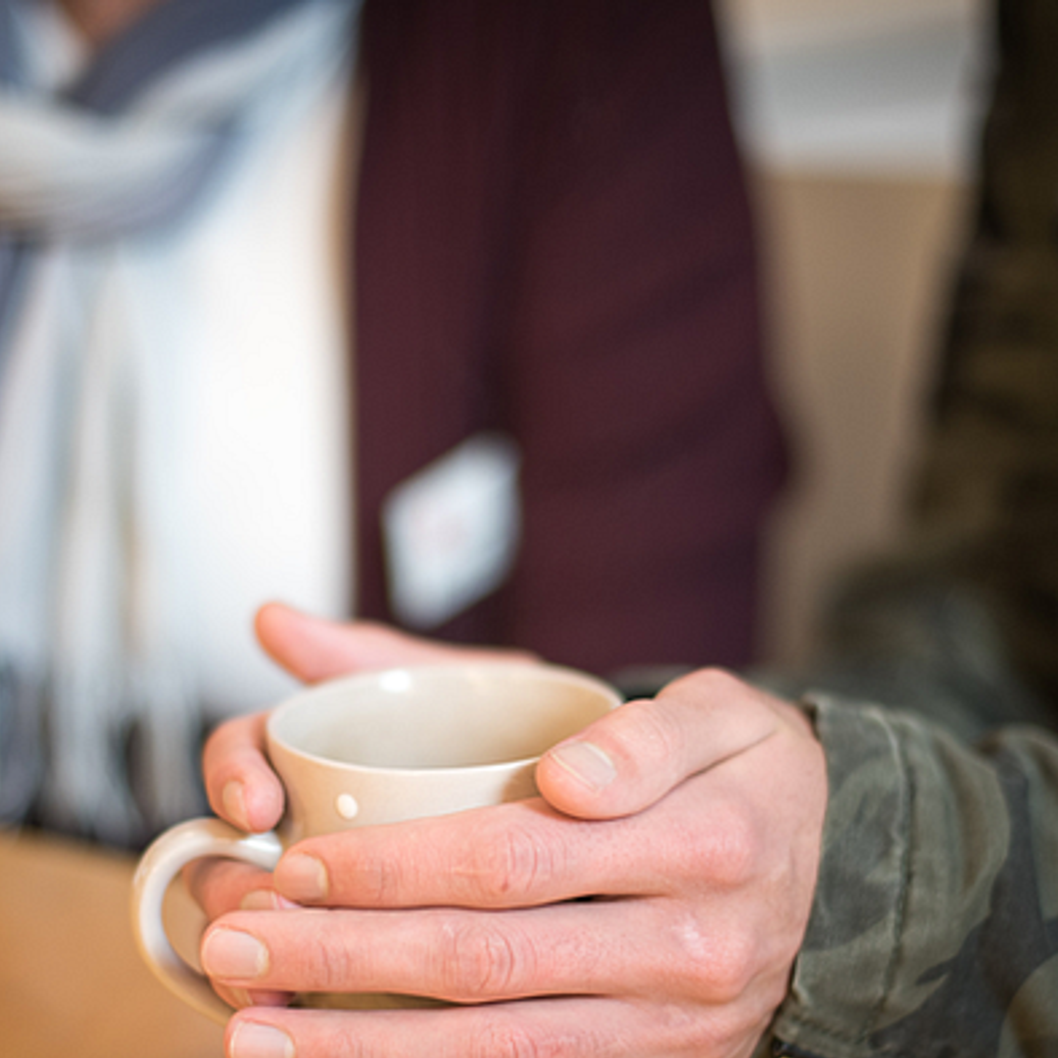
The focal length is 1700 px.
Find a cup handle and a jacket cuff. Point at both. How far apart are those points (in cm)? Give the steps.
Cup handle: pixel (157, 887), depth ≈ 39.5 cm
Jacket cuff: pixel (855, 887), depth ≈ 40.4 cm
Offset in the image plane ≈ 16.4 cm
Depth offset = 40.4 − 39.5 = 0.9 cm
Distance = √(offset in the image plane² + depth offset²) = √(16.4² + 0.9²) = 16.4 cm
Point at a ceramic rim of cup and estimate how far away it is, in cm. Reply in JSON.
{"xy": [409, 675], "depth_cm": 42.8}
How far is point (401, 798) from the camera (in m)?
0.367
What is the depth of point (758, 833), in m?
0.386
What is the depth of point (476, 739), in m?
0.431
